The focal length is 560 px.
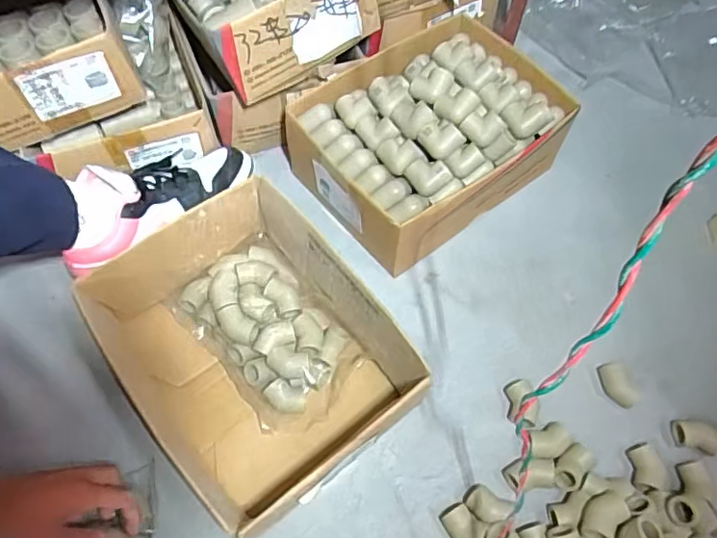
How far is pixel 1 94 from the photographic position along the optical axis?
23.00 inches

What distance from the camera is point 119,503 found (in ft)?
1.671

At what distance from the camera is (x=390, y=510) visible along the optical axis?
22.85 inches

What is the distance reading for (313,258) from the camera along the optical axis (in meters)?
0.617

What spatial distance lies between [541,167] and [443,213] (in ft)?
0.679

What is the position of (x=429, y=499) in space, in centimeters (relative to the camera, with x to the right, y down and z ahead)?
(7.4, 23.8, 58.6)

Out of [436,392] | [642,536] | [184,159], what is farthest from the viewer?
[184,159]

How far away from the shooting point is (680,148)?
81.5 centimetres

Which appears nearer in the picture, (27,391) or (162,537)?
(162,537)

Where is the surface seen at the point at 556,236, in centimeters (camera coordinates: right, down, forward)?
(26.8, -4.4, 76.1)

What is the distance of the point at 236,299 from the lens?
0.624 metres

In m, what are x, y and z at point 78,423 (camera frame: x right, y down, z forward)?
(-0.312, 0.173, 0.628)

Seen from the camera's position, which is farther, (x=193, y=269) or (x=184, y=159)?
(x=184, y=159)

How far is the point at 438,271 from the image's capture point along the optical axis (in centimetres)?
71.8

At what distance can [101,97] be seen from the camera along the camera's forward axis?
25.25 inches

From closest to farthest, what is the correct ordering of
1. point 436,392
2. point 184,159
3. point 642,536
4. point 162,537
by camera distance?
point 642,536
point 162,537
point 436,392
point 184,159

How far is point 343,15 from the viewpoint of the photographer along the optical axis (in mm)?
657

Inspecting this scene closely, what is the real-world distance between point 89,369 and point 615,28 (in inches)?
35.93

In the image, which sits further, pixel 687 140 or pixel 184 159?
pixel 687 140

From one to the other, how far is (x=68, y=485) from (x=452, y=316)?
0.439m

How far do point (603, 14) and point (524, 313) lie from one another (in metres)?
0.539

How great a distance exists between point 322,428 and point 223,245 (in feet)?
0.787

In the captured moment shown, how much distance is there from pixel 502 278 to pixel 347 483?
0.318m
